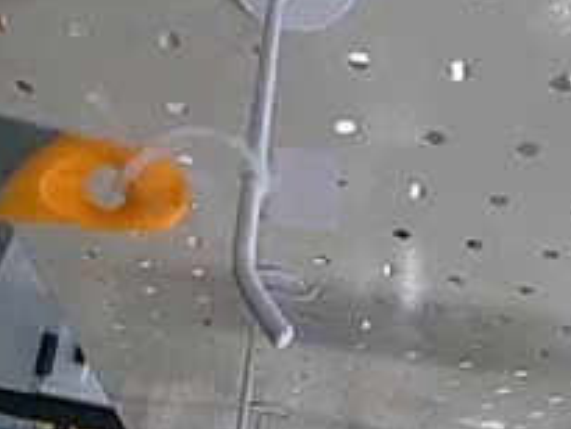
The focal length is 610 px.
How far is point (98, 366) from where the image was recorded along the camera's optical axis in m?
0.444

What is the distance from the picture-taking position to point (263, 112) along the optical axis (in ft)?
0.421

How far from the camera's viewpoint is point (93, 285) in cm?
33.3

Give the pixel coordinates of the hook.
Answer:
(266, 143)

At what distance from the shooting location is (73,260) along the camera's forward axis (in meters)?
0.312

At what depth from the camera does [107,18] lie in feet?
0.581

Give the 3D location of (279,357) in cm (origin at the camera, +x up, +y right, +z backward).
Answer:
(-8.7, -0.4, -37.7)

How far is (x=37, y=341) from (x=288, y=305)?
244.0 cm

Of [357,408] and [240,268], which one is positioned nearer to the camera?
[240,268]

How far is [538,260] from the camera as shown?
252 mm

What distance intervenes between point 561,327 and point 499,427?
15.1 cm

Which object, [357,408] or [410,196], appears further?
[357,408]

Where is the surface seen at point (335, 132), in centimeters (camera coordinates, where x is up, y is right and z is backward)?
(2.8, 1.6, -20.6)

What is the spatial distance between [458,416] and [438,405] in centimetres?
2.3

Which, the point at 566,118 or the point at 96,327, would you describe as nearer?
the point at 566,118

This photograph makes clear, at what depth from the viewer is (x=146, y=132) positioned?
0.715ft

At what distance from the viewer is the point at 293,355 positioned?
368 millimetres

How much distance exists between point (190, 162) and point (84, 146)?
11.4 cm
